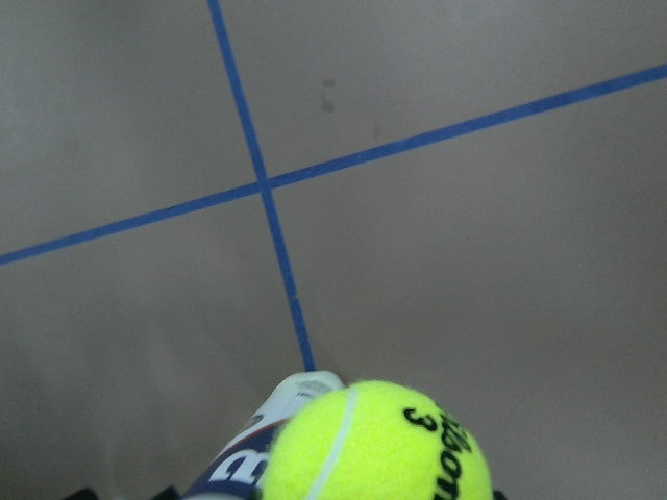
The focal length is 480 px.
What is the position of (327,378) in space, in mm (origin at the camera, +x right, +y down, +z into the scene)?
(-5, 106, 391)

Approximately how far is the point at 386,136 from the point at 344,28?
0.323 feet

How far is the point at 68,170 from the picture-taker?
0.47 metres

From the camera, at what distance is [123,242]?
0.46m

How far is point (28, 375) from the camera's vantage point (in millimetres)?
488

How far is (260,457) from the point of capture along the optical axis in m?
0.26

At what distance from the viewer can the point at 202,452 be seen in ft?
1.47

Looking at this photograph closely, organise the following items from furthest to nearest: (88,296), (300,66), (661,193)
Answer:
(88,296)
(300,66)
(661,193)

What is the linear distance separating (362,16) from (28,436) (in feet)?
1.71

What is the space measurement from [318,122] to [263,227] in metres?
0.10

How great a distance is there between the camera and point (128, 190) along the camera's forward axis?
17.85 inches

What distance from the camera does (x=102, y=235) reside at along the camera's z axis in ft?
1.51

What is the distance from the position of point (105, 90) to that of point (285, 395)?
1.086 ft

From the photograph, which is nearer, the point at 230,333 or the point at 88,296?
the point at 230,333

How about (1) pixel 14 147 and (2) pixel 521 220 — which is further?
(1) pixel 14 147

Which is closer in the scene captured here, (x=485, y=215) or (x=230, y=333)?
(x=485, y=215)

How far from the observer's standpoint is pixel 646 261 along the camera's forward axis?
1.184 feet

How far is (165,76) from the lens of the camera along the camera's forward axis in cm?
44.1

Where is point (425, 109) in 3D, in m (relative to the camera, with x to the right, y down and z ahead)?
(0.075, -0.113, 0.391)

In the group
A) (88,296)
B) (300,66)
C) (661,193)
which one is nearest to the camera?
(661,193)

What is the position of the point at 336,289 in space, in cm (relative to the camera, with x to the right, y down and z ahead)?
(0.2, 3.5, 41.4)

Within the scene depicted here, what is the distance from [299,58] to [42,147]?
272 mm
